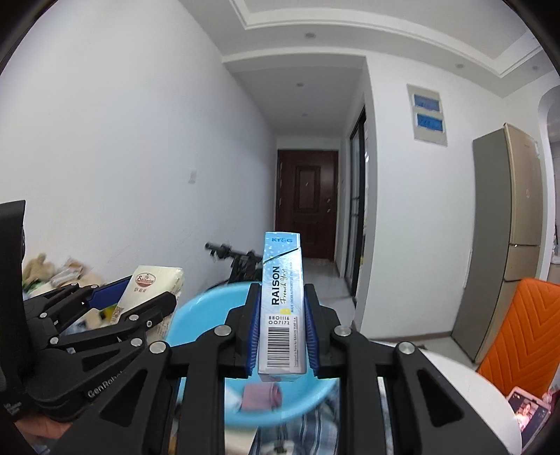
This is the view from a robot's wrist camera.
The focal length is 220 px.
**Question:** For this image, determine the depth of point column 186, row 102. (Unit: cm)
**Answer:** Around 110 cm

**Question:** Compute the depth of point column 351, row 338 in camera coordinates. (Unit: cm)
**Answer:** Around 7 cm

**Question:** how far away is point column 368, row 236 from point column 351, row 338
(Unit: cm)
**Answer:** Around 165 cm

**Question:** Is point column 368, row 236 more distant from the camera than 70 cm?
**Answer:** Yes

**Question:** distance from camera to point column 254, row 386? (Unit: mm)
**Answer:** Around 306 mm

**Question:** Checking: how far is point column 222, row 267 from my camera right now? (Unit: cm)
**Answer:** Around 195 cm

